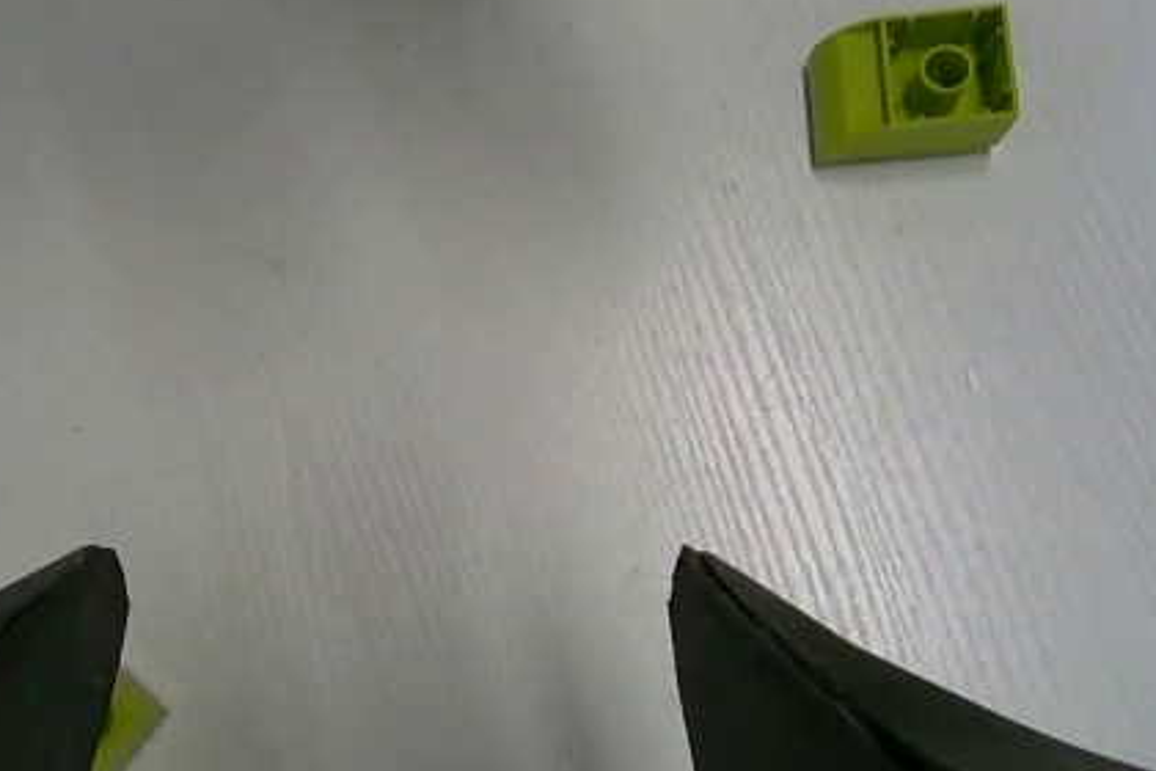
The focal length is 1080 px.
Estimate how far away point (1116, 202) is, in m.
0.287
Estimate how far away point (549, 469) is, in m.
0.303
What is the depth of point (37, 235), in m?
0.343
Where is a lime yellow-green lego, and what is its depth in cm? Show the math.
Position in the image: (915, 83)
Edges: (906, 15), (918, 155)
Size in pixels = sqrt((918 - 906)^2 + (155 - 15)^2) = 141 px
True size ≈ 3.6 cm
Distance from the camera = focal length * true size / size in pixels = 1080 * 3.6 / 141 = 27.6 cm
